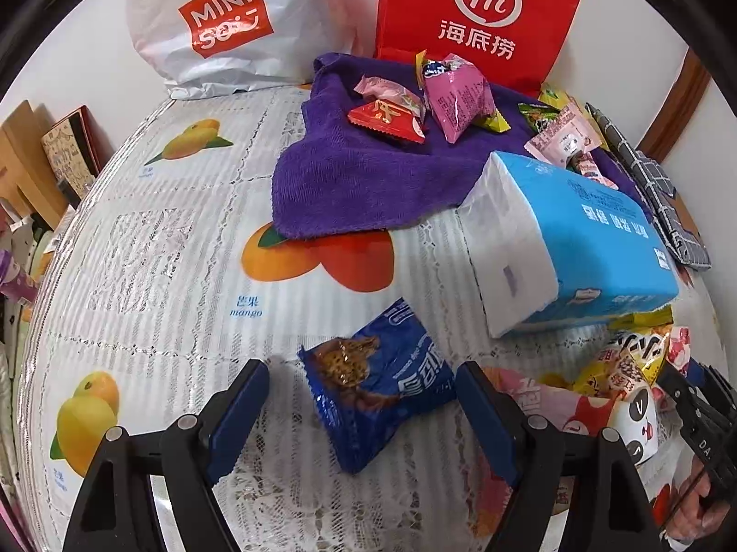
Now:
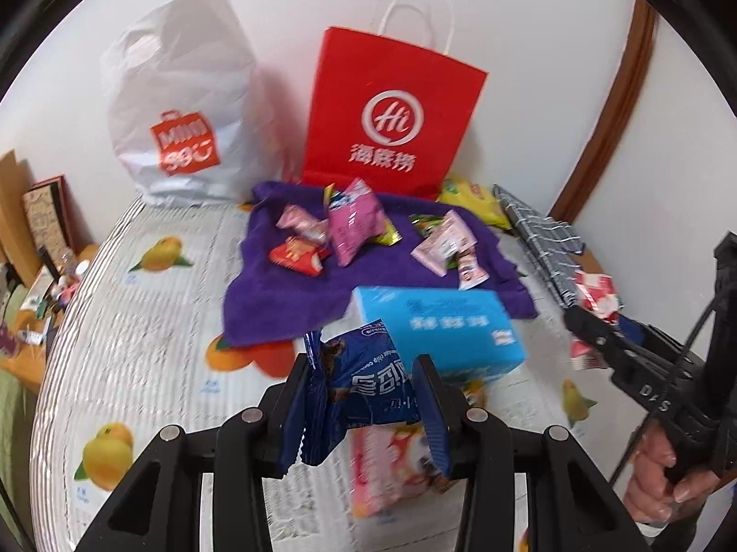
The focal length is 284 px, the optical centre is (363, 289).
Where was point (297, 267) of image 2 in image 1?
[391, 131]
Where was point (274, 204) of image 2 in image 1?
[347, 71]
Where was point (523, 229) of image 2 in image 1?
[627, 153]
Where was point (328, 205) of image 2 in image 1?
[422, 72]
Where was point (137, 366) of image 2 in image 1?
[136, 281]
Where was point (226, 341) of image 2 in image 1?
[278, 231]
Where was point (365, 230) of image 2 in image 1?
[474, 104]
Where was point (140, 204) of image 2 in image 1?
[168, 102]
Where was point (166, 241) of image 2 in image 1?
[198, 126]
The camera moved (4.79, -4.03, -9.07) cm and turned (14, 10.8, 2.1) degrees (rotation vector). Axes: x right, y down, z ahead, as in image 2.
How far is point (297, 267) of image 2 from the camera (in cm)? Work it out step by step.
Match in image 1: (391, 131)
Lens distortion: too large to triangulate
Depth: about 28.4 cm
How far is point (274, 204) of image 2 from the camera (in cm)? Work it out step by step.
Match in image 1: (347, 71)
Lens distortion: too large to triangulate
Depth: about 33.3 cm
